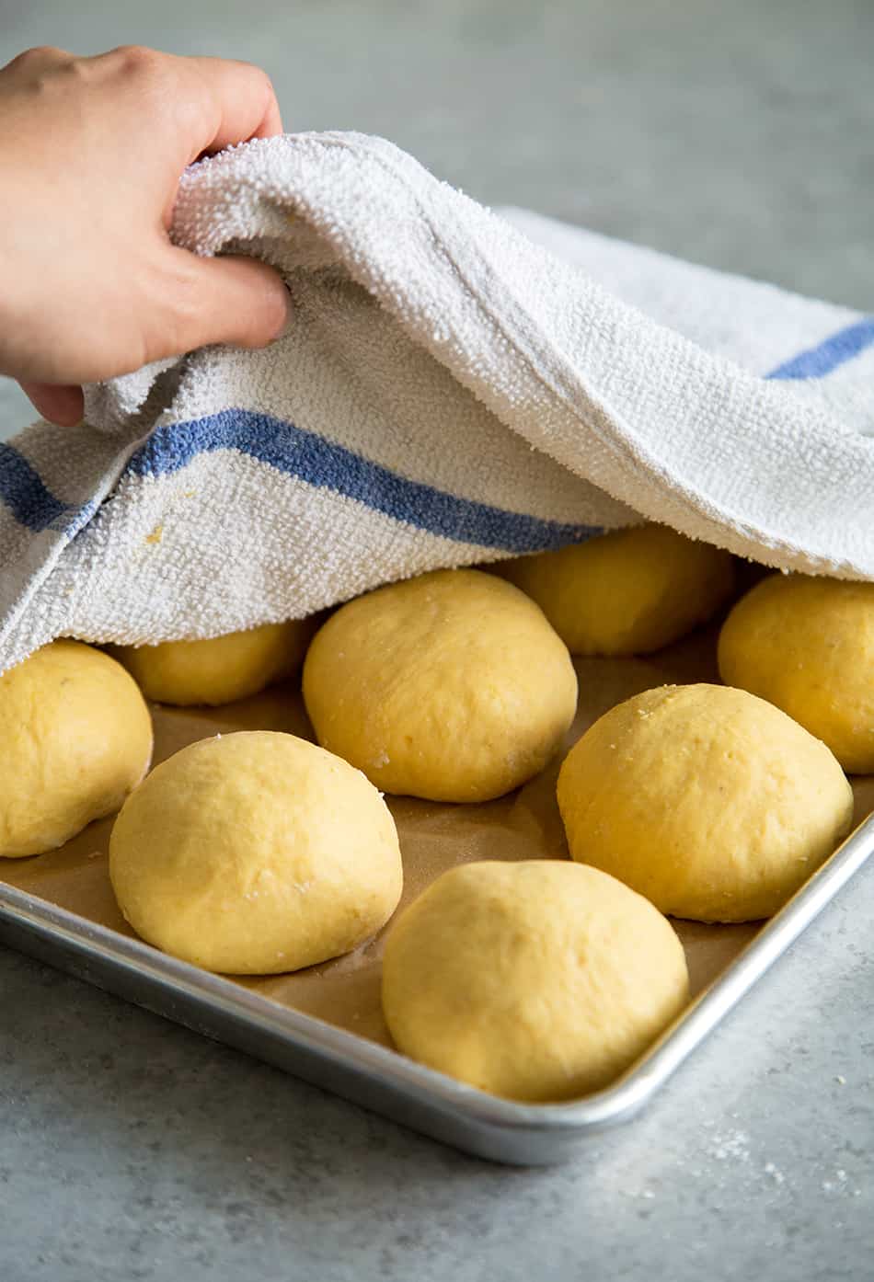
Pixel (523, 504) lies at roughly 758 mm from the camera.
The camera sees the dough ball seen at (532, 977) at a depth of 589 mm.
The camera is separated from pixel (238, 424) by 718 mm.
The depth of pixel (605, 348) is 709 mm.
The actual distance between pixel (769, 1088) and the dough ball seen at (532, 977) is close to 78 mm.
The distance between the lens and pixel (769, 1088) is 608 mm.
The distance from pixel (238, 424) to pixel (523, 504) is 107 mm.
